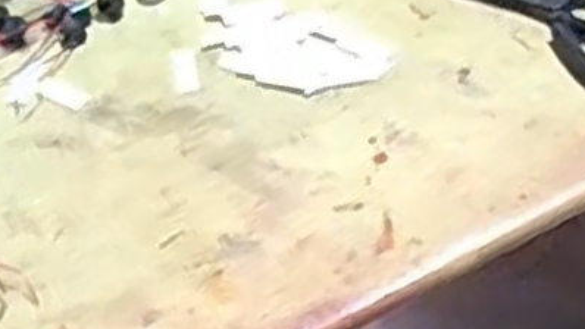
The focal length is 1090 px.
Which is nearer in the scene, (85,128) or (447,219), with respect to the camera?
(447,219)

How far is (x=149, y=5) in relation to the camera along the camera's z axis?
57.0 centimetres

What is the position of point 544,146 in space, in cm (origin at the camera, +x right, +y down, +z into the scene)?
(11.4, -0.8, 49.1)

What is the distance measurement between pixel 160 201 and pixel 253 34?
0.113 meters

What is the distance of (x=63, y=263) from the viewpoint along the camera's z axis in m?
0.460

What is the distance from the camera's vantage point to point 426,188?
0.478 m

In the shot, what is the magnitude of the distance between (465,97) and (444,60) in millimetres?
27

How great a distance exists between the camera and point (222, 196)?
19.02 inches

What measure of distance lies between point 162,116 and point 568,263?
0.903 m

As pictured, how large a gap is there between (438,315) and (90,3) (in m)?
0.767

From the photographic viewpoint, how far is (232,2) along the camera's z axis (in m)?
0.567

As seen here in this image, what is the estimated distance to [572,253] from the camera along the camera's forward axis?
4.331 feet

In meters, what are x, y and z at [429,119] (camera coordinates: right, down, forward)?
(0.064, -0.021, 0.505)

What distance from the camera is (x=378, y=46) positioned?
1.757ft

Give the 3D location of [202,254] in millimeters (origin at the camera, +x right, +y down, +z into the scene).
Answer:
(-38, 38, 462)

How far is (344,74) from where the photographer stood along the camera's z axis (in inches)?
20.62

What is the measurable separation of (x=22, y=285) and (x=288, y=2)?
0.677 feet

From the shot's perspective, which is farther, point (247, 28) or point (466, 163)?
point (247, 28)

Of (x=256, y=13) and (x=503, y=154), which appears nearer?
(x=503, y=154)

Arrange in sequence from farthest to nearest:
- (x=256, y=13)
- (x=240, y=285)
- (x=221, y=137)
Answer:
(x=256, y=13), (x=221, y=137), (x=240, y=285)

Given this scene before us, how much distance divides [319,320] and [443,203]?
0.080 metres

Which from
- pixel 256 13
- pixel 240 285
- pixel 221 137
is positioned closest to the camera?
pixel 240 285

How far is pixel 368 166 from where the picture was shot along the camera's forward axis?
48.9cm
